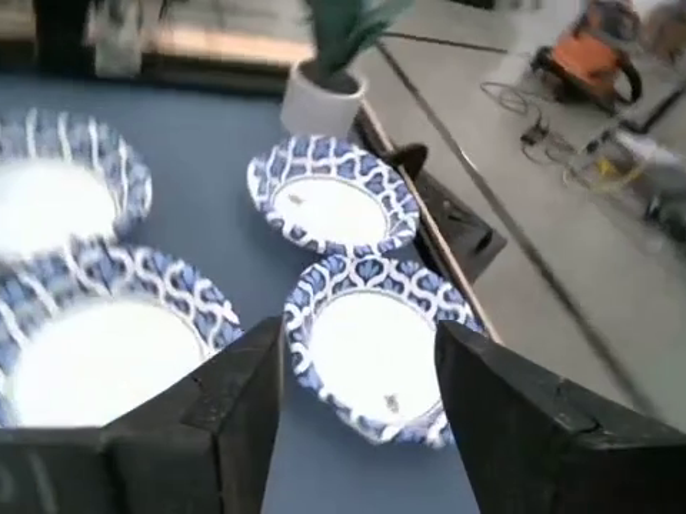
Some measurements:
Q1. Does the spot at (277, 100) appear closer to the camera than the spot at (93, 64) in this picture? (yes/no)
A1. No

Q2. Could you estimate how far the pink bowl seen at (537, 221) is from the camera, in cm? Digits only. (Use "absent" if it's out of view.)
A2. absent

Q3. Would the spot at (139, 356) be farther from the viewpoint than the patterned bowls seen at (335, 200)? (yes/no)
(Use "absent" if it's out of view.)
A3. No

